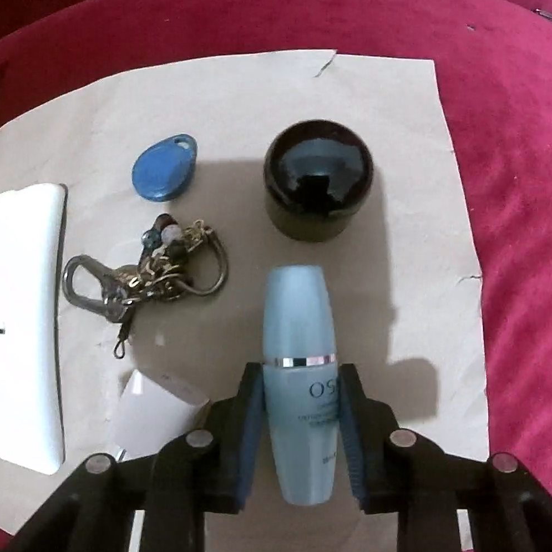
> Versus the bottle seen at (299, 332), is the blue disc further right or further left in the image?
left
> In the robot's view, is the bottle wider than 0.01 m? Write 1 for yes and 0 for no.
1
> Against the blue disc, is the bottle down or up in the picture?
down
